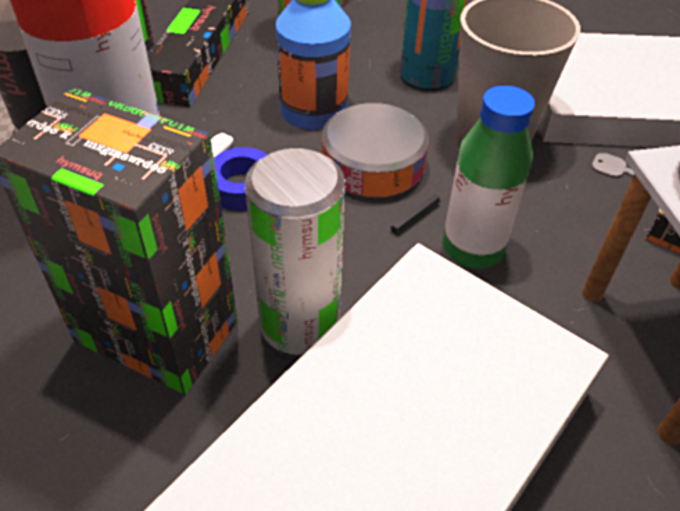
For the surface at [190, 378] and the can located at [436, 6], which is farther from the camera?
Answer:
The can located at [436, 6].
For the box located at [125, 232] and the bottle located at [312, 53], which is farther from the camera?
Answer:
The bottle.
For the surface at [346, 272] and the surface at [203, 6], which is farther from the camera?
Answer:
The surface at [203, 6].
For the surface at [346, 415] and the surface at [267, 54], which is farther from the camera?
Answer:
The surface at [267, 54].
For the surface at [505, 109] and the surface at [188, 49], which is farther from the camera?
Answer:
The surface at [188, 49].
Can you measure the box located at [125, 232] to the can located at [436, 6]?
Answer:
Around 36.9 cm.
